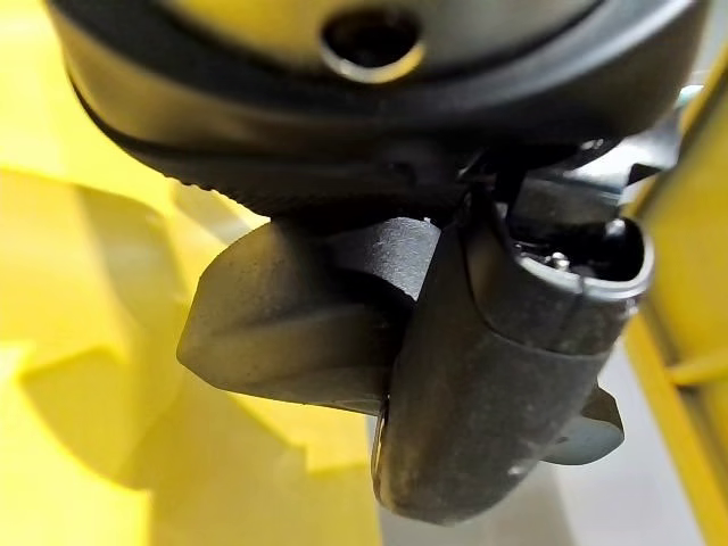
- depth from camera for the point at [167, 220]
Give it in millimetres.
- ~171 millimetres
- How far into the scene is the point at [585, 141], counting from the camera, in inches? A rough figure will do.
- ~2 inches
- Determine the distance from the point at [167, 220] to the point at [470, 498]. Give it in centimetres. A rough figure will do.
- ~18 centimetres
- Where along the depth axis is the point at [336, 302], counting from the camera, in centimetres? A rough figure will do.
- ~8 centimetres
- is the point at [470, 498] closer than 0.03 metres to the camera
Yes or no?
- no
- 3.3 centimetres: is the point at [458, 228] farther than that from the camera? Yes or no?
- yes
